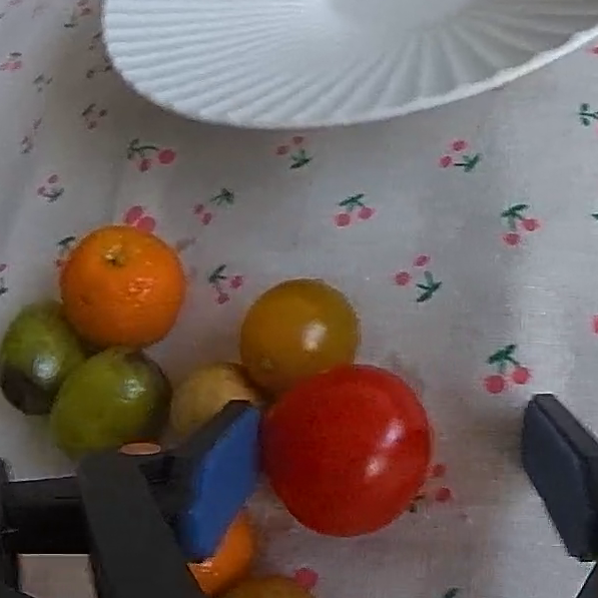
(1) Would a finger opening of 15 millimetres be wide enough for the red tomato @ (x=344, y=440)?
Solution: No.
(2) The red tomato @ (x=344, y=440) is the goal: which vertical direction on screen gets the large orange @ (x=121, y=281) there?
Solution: Down.
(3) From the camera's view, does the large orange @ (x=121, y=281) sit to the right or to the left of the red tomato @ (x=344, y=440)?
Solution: Left.
